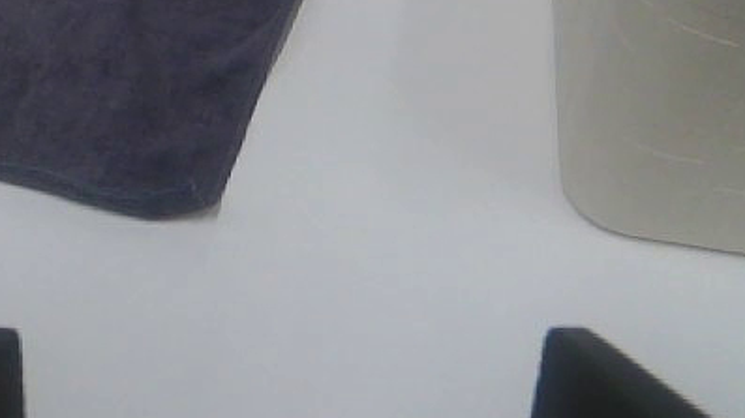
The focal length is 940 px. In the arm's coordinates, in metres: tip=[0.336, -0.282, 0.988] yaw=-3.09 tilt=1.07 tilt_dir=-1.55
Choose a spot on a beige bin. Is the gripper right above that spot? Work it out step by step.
Beige bin: at (729, 72)
Spot straight below the gripper: below the image
Offset right in the image ~ 0.178 m
Offset up in the image ~ 0.189 m
Image right, in the arm's axes = (cos(yaw), sin(yaw)) = (cos(-3.09), sin(-3.09)) = (-0.999, -0.052)
Image up, in the arm's axes = (-sin(yaw), cos(yaw)) = (0.052, -0.999)
Move = offset right * image right + offset up * image up = 0.178 * (-0.999, -0.052) + 0.189 * (0.052, -0.999) = (-0.168, -0.198) m
Target = tip + move = (0.336, -0.282) + (-0.168, -0.198) = (0.168, -0.480) m
Distance to move = sqrt((-0.168)**2 + (-0.198)**2) = 0.260 m
Lined up (within 0.02 m)? 0.260 >= 0.02, so no
